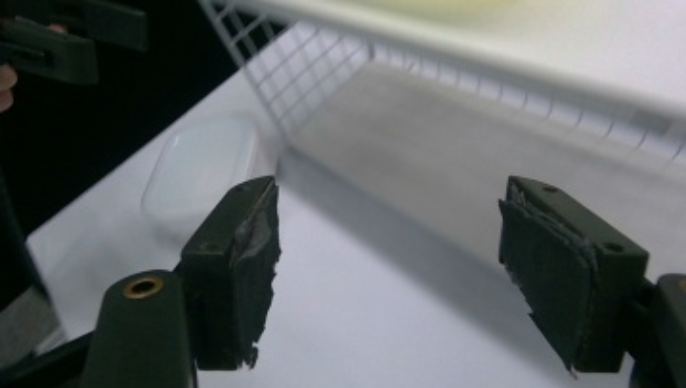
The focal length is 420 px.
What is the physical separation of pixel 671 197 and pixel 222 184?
36.1 centimetres

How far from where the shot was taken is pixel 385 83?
47.1 centimetres

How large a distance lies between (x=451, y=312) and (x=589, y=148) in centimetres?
17.9

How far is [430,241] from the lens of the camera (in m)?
0.352

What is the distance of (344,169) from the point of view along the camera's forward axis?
415mm

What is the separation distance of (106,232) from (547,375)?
18.58 inches

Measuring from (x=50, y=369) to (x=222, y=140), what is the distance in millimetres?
374

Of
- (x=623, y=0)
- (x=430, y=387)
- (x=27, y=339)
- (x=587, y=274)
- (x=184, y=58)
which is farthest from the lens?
(x=27, y=339)

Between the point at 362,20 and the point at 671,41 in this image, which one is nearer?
the point at 671,41

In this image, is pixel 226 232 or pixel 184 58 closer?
pixel 226 232

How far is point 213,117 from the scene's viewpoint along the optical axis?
0.566 meters

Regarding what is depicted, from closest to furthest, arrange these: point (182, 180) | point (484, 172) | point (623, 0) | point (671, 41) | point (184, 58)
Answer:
point (671, 41), point (623, 0), point (484, 172), point (182, 180), point (184, 58)

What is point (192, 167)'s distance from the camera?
0.413 m

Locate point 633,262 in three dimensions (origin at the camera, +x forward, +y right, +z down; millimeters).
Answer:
(68, 49, 12)

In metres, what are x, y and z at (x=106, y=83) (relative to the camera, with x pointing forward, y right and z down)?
(1.058, -0.601, -0.282)

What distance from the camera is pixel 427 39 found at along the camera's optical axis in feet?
0.616

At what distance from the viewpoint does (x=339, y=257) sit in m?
0.374

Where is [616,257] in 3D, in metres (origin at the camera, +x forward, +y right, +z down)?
(0.068, 0.046, 0.011)

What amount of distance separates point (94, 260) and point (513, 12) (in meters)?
0.482

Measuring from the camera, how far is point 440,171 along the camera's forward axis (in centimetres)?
37.5

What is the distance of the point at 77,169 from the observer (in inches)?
44.75

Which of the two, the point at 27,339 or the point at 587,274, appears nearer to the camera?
the point at 587,274

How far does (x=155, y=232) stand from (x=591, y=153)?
17.28 inches
